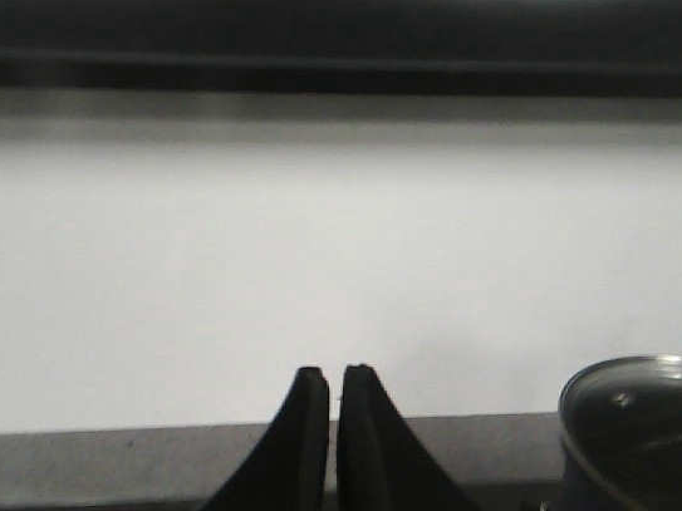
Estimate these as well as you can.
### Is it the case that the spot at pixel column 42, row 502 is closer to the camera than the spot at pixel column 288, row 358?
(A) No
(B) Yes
(B)

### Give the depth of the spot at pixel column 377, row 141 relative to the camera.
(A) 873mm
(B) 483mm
(B)

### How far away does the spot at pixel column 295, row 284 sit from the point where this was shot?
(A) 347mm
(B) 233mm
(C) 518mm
(C)

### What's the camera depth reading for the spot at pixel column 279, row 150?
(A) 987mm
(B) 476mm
(B)

